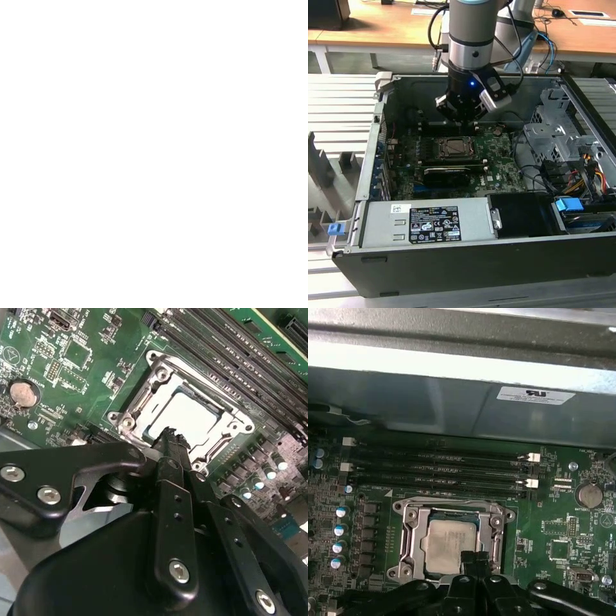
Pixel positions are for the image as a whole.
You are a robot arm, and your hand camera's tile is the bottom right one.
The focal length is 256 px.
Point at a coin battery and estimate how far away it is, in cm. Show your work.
Position in the image: (588, 495)
Edges: (579, 501), (601, 490)
Span in the image = √((601 − 579)² + (501 − 490)²) = 25 px
Physical span ≈ 2.2 cm
Depth = focal length × physical span / span in the image = 256 × 2.2 / 25 = 22.5 cm
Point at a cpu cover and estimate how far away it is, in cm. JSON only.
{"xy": [447, 507], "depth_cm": 21.3}
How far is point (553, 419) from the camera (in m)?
0.145
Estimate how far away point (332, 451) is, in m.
0.215
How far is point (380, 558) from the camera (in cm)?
21.1
